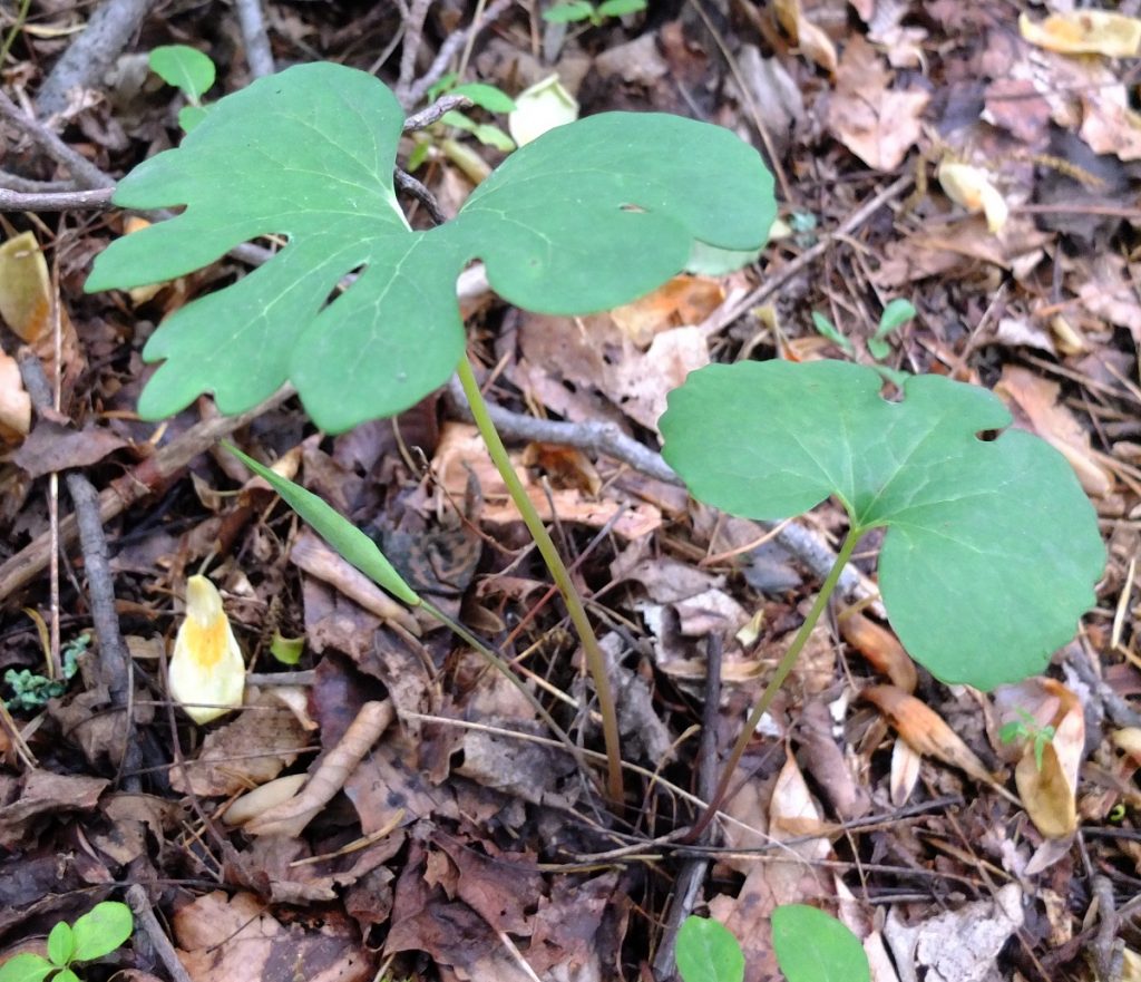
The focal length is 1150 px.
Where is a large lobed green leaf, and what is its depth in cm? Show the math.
Location: (406, 287)
Opposite edges: (86, 287), (770, 190)
Size in pixels = √((770 − 86)² + (287 − 190)²) = 691 px
True size ≈ 15.6 cm
Depth = focal length × true size / size in pixels = 1150 × 15.6 / 691 = 26.0 cm
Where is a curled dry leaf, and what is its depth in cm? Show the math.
Location: (1045, 750)
Opposite edges: (1034, 679), (1057, 837)
Size in pixels = √((1057 − 1034)² + (837 − 679)²) = 160 px
True size ≈ 5.4 cm
Depth = focal length × true size / size in pixels = 1150 × 5.4 / 160 = 38.8 cm
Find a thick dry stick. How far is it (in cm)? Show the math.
Location: (94, 574)
Opposite edges: (29, 348), (138, 787)
Size in pixels = √((138 − 29)² + (787 − 348)²) = 452 px
True size ≈ 14.4 cm
Depth = focal length × true size / size in pixels = 1150 × 14.4 / 452 = 36.6 cm
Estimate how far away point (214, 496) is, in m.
0.402
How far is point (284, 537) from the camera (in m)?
0.400
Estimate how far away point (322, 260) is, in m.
0.261
